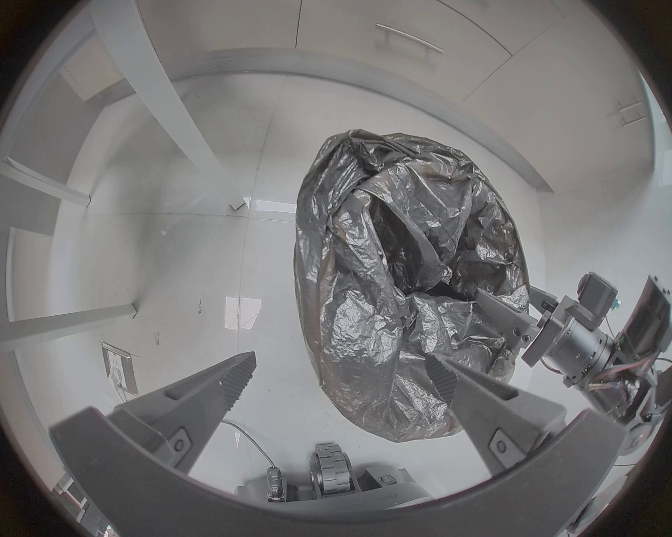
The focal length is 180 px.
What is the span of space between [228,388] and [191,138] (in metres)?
0.217

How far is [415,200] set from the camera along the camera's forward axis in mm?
114

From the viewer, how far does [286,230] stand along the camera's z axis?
33.6 cm

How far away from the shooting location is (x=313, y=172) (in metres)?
0.097

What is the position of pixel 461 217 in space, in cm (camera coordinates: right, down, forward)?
(9.2, -3.7, 11.4)

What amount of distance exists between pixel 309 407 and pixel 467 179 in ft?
1.499

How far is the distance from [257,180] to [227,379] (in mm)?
364

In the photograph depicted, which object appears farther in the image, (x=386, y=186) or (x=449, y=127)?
(x=449, y=127)

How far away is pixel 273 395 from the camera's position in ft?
1.021

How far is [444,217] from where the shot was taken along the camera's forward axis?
11.3 centimetres

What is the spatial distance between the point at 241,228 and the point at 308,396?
362mm

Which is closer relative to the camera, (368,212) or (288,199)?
(368,212)

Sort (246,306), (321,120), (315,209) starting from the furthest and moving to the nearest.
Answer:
(321,120) > (246,306) > (315,209)

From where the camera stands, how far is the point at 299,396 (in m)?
0.323

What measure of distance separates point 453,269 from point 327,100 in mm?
507

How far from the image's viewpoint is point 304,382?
32.7 centimetres

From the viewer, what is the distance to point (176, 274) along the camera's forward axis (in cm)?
28.1

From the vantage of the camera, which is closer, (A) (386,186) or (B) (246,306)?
(A) (386,186)

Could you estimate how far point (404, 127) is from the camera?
421mm

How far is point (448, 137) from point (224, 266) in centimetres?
74.7

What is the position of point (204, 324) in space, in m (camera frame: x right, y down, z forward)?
(-0.249, 0.108, 0.290)

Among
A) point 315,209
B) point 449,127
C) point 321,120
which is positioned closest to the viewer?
point 315,209

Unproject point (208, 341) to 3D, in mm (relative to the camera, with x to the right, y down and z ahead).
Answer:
(-245, 141, 290)
